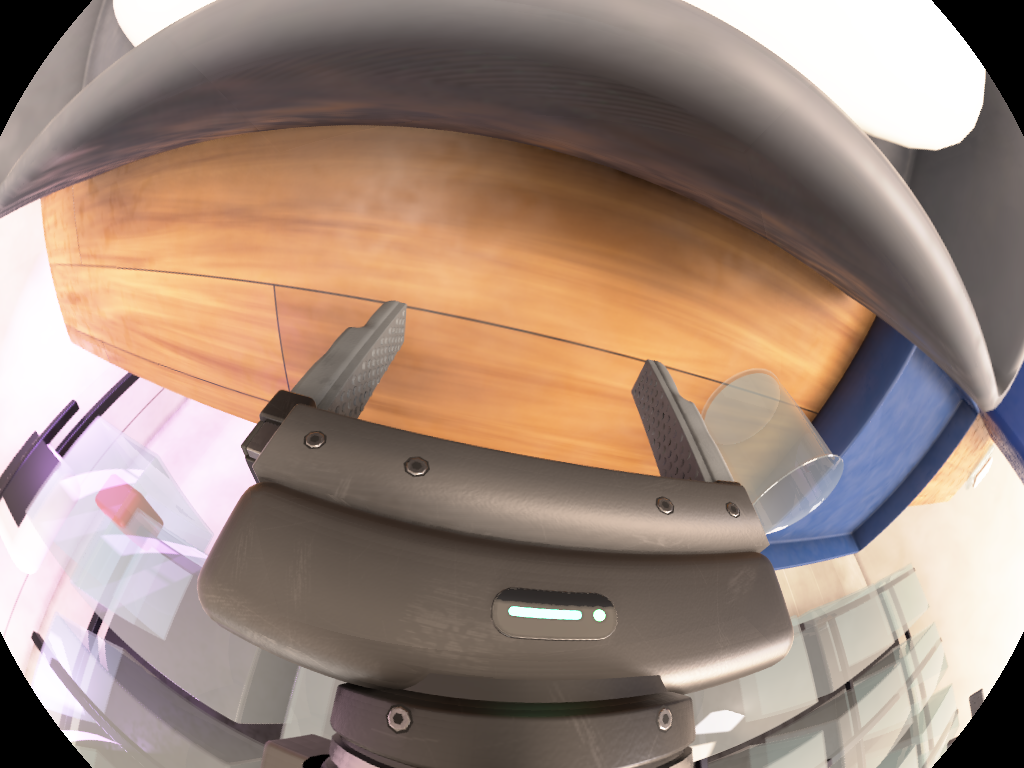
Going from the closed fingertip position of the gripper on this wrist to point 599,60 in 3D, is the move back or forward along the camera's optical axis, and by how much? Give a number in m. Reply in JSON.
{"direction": "back", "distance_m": 0.123}

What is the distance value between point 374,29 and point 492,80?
26 mm

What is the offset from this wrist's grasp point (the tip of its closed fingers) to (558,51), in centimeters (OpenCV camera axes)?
(-0.1, -2.6, -12.3)

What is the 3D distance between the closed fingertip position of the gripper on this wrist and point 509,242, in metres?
0.086

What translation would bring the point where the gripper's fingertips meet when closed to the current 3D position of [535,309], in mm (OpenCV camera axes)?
(9, -34, 73)

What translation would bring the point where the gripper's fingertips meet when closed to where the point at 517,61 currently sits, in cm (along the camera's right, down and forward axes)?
(-0.6, -2.9, -11.9)

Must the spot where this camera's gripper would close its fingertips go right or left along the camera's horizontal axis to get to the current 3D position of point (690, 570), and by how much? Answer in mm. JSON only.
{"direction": "right", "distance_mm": 26}

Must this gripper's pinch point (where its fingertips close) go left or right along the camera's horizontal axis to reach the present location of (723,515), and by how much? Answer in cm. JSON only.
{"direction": "right", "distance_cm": 4.1}

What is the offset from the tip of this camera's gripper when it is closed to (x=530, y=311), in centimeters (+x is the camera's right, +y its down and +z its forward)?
(0.6, -3.3, 7.4)

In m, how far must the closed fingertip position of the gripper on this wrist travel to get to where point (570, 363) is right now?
0.103

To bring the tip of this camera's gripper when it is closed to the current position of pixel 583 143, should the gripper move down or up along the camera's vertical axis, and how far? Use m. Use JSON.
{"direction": "up", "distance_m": 0.072}

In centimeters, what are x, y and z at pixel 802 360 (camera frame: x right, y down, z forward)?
(26.1, -2.1, 23.0)

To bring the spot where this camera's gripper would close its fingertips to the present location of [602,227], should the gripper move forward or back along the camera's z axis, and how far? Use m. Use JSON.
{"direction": "forward", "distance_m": 0.038}

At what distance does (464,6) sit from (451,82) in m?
0.031

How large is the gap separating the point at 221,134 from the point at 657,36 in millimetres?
250

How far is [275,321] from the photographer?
0.236 meters

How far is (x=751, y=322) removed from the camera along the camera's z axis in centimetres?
21.6

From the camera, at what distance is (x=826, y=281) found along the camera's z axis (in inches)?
7.35

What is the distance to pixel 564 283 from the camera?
0.699ft

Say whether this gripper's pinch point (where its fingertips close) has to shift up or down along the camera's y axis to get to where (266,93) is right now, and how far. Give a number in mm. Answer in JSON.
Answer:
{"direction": "up", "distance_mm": 57}
